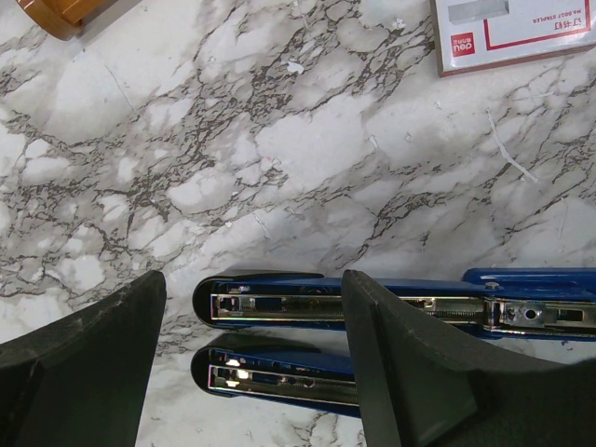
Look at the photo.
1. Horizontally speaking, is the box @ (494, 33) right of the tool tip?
yes
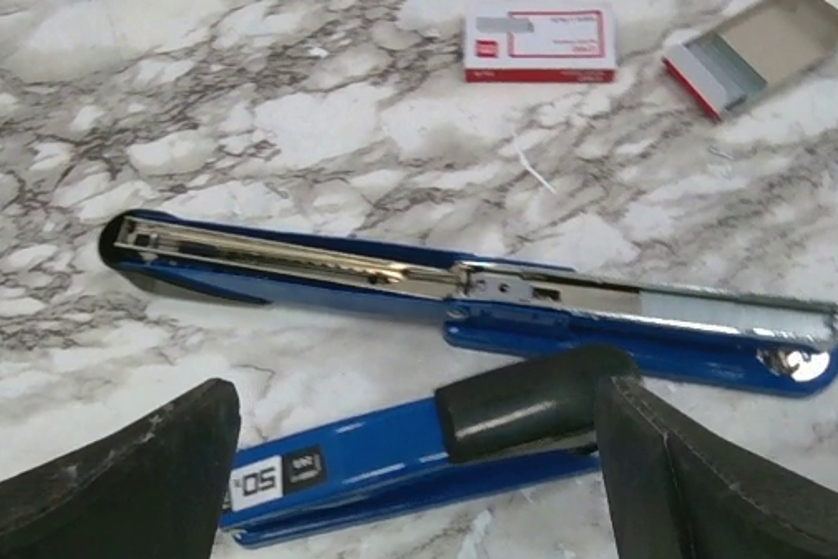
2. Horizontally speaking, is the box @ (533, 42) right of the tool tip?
yes
